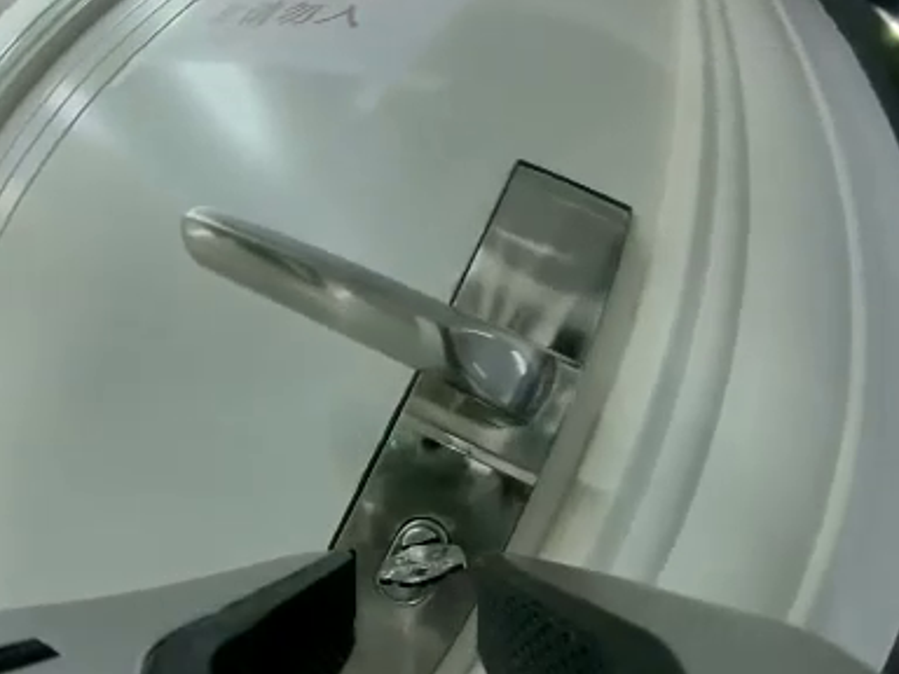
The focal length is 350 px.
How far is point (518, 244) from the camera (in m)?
0.161
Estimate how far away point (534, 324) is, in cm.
15.2
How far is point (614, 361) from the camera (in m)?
0.151
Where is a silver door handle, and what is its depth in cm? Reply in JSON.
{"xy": [483, 361], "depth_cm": 9.2}
